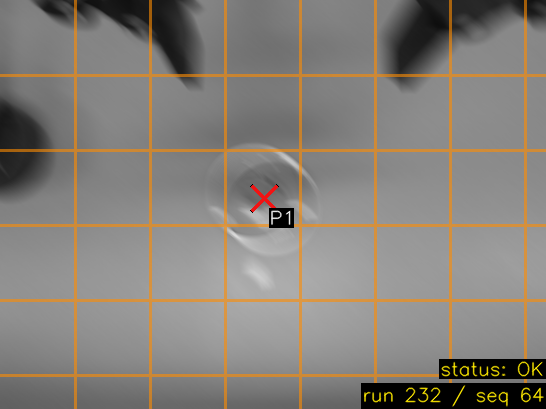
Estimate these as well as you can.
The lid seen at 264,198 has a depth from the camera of 544 mm.
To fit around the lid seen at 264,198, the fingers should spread 173 mm.
